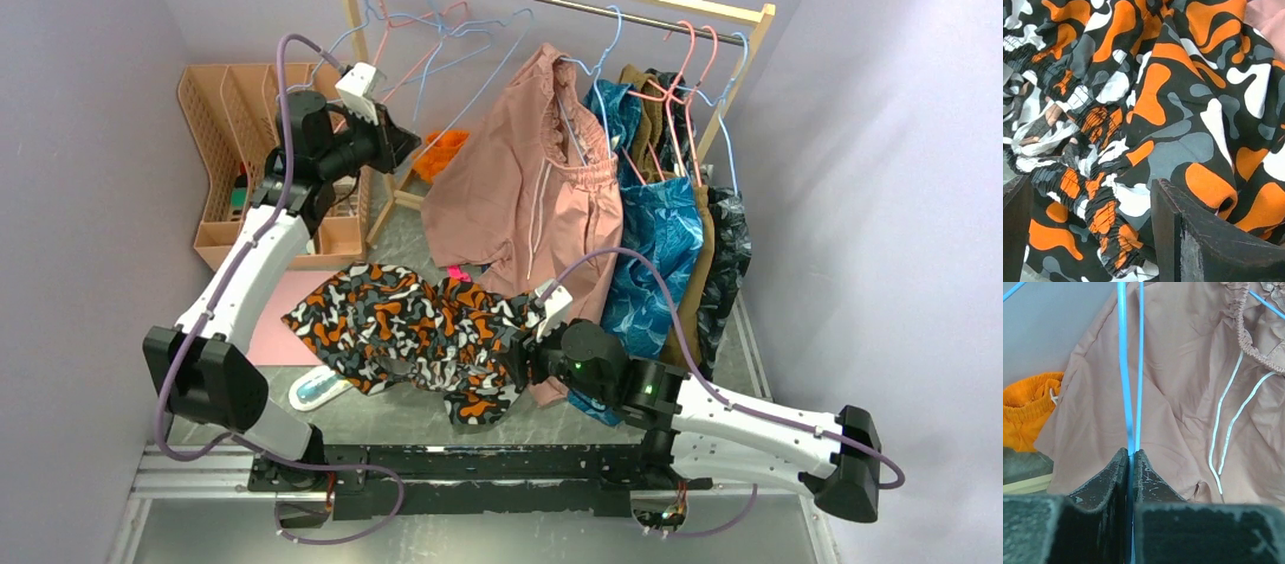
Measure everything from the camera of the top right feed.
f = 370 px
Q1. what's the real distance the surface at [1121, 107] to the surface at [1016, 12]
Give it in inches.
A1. Just about 5.2 inches.

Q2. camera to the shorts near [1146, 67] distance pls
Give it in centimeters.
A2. Somewhere near 24.9 centimeters.

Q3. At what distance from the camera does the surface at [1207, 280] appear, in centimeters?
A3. 6.7 centimeters, roughly.

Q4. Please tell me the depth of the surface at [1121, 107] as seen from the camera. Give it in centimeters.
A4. Somewhere near 28.6 centimeters.

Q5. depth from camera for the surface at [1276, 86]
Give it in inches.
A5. 10.7 inches, roughly.

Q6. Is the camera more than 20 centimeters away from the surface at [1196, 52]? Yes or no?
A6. yes

